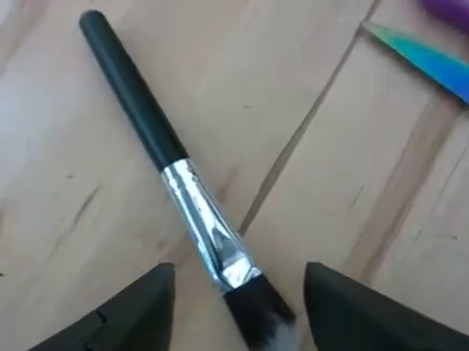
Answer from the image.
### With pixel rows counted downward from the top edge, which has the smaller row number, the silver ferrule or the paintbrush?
the silver ferrule

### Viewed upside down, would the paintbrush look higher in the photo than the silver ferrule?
yes

